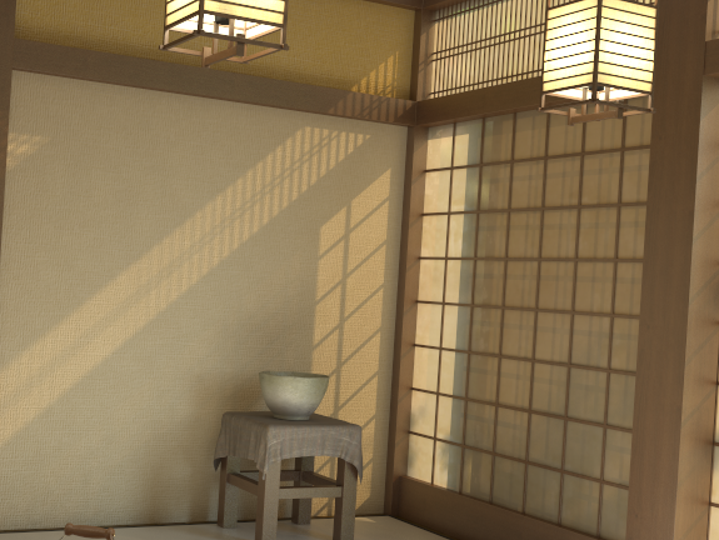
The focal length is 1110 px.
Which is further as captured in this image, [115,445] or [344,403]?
[344,403]

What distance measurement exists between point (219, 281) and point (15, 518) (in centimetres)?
158

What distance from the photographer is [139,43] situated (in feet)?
18.3

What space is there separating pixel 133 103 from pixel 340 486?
2195mm

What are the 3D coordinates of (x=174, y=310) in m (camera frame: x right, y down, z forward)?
(-0.96, 0.21, 5.70)

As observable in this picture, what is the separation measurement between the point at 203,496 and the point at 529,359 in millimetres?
1842

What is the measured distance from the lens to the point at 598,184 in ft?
17.2

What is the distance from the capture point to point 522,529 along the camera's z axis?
5457 millimetres

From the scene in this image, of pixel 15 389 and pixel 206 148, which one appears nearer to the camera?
pixel 15 389

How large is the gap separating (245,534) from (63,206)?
1.88 meters

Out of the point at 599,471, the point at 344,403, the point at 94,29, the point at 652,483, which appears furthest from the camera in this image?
the point at 344,403

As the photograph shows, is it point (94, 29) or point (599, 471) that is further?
point (94, 29)

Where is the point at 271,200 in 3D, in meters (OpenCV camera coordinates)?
(-0.47, -0.38, 5.99)

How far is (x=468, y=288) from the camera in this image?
6.02 meters

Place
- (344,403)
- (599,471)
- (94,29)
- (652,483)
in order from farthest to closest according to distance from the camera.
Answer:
(344,403) > (94,29) > (599,471) > (652,483)

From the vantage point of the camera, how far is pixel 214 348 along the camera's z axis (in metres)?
5.83

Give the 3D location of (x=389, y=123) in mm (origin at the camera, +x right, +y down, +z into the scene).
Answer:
(166, -831, 6330)

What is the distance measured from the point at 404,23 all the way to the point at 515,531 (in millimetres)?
2898

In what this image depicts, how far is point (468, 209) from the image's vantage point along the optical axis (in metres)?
6.07

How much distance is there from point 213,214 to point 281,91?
2.49ft

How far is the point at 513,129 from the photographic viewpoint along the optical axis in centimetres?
578

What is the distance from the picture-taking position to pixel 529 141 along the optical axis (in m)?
5.67

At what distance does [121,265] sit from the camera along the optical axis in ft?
18.2
